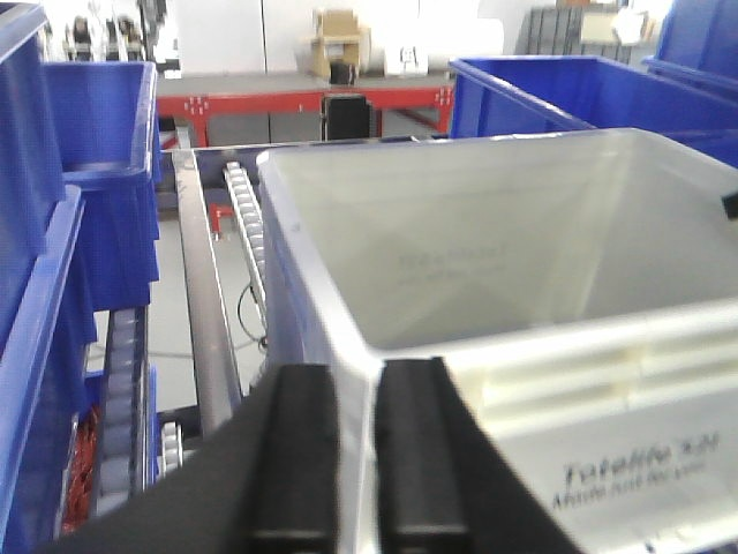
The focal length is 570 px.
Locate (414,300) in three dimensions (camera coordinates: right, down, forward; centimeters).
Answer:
(5.8, 4.9, 56.3)

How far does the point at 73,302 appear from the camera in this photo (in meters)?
0.50

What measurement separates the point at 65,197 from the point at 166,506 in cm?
49.0

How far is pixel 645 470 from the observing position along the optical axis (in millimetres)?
337

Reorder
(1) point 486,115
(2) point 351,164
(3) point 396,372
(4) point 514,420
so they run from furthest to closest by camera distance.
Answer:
1. (1) point 486,115
2. (2) point 351,164
3. (4) point 514,420
4. (3) point 396,372

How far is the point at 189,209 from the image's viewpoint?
0.82m

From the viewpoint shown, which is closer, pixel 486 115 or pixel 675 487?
pixel 675 487

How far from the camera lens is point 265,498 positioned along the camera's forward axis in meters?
0.08

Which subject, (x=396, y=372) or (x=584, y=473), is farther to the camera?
(x=584, y=473)

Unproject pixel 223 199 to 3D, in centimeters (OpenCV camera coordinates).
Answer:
(-23.9, -9.4, 102.4)

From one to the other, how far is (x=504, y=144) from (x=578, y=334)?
11.12 inches

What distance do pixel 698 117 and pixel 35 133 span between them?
0.99m

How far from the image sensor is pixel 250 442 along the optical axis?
0.09 metres

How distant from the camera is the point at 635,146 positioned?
542mm

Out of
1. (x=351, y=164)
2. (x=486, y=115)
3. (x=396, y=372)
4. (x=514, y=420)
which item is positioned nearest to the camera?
(x=396, y=372)

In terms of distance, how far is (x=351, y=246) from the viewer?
1.670 ft

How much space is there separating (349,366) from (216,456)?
0.16 metres

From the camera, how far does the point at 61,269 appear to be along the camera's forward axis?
408 millimetres

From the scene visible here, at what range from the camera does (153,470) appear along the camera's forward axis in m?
0.48

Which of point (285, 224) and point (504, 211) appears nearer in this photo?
point (285, 224)

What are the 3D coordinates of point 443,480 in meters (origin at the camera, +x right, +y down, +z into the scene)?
(0.012, 0.032, 0.080)

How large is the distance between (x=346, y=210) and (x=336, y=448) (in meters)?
0.40

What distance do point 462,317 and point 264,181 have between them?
0.28m
